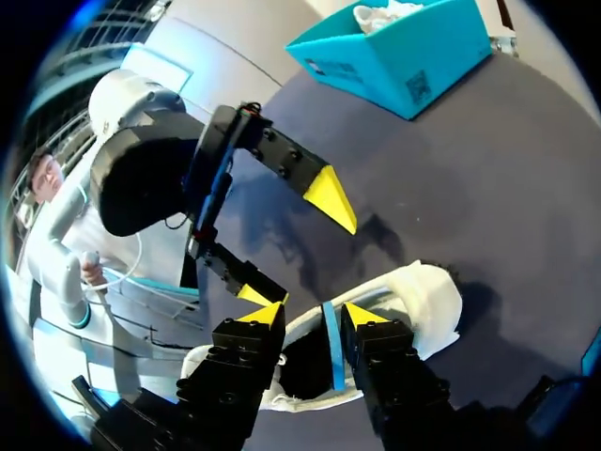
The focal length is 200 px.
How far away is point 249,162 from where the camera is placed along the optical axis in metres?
0.512

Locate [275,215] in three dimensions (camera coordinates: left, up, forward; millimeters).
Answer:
(68, 28, 354)

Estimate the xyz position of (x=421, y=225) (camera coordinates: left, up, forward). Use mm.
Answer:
(-116, 7, 191)

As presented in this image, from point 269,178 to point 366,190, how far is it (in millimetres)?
236

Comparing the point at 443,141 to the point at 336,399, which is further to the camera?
the point at 443,141

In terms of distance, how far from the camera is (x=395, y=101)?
0.699 feet

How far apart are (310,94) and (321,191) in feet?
1.551

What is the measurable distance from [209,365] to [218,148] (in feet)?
0.374

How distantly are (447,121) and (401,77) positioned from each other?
3.39 inches

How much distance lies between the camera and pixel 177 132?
9.2 centimetres

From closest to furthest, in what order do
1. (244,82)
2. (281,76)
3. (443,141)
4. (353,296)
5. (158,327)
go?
(353,296)
(443,141)
(244,82)
(281,76)
(158,327)

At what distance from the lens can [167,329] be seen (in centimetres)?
160.4

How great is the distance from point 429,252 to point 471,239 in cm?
4.9

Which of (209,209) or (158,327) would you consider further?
(158,327)

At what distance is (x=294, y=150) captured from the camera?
0.326 ft

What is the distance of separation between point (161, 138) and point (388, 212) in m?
0.226

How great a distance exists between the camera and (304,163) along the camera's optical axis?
0.099 m

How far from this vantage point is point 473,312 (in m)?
0.129

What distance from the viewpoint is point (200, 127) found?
12.0cm

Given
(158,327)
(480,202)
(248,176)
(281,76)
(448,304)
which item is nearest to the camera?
(448,304)

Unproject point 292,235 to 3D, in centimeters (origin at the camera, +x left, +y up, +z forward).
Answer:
(3.3, -0.7, 31.0)

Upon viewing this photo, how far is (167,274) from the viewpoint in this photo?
0.629 meters

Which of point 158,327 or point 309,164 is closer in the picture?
point 309,164
